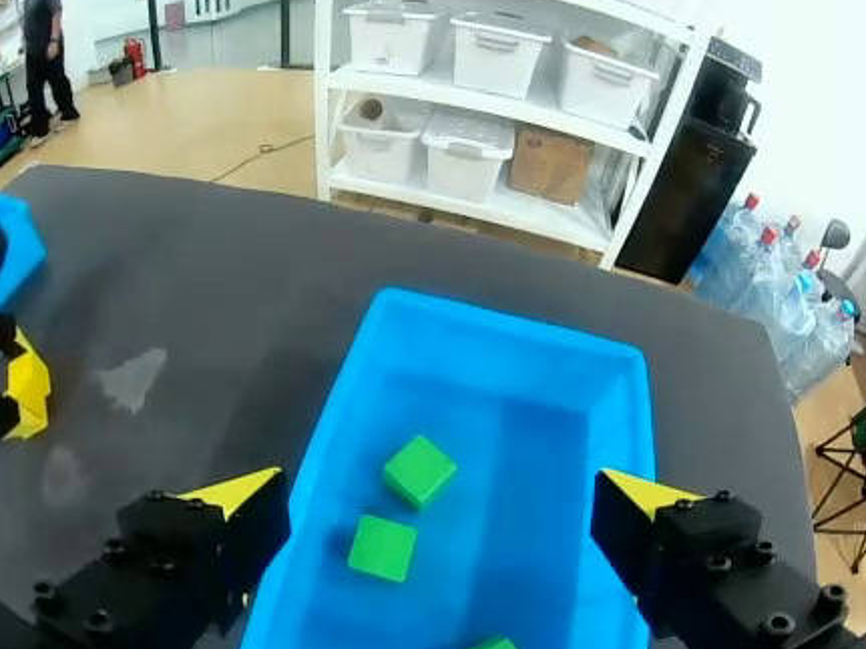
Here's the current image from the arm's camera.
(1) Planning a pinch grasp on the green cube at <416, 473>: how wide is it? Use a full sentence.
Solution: The true width of the green cube at <416, 473> is 32 millimeters.
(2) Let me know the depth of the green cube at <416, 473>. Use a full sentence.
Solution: Relative to the camera, the green cube at <416, 473> sits at a depth of 228 millimeters.
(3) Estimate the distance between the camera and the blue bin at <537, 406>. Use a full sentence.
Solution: In camera coordinates, the blue bin at <537, 406> has a depth of 290 millimeters.
